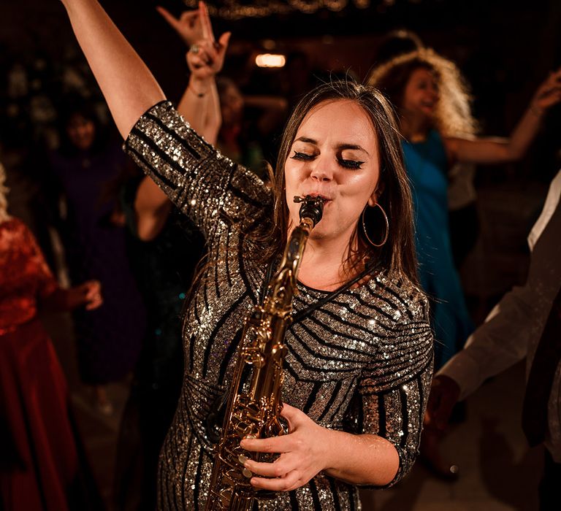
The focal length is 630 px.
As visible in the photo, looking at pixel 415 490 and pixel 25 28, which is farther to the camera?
pixel 25 28

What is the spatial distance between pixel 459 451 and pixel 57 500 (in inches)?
76.3

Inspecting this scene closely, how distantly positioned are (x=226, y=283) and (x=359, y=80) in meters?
0.62

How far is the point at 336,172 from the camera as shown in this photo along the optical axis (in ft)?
3.63

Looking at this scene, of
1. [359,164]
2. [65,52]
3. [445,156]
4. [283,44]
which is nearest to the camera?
[359,164]

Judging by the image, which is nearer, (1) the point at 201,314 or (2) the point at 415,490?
(1) the point at 201,314

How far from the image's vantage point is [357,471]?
3.47ft

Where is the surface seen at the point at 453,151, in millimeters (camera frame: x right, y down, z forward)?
(764, -458, 2795)

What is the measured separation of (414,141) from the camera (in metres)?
2.66

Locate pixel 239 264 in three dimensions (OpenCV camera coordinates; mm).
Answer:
(-77, 17, 1211)

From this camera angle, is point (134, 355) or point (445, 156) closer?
point (445, 156)

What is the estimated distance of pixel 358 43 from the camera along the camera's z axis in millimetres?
9227

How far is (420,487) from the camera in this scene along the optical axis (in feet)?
9.41

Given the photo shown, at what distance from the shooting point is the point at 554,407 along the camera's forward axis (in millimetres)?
1390

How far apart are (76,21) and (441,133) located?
190 cm

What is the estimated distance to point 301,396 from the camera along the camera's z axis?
114 cm

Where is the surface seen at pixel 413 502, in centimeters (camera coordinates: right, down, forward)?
(58, 108, 276)

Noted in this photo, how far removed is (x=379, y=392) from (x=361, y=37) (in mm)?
8485

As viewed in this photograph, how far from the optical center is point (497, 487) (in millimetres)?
2883

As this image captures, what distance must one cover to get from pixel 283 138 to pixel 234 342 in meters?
0.41

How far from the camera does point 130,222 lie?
76.9 inches

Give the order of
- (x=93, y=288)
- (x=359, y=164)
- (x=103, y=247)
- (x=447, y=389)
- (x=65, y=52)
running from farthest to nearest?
(x=65, y=52), (x=103, y=247), (x=93, y=288), (x=447, y=389), (x=359, y=164)

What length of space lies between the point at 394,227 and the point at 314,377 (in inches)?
13.3
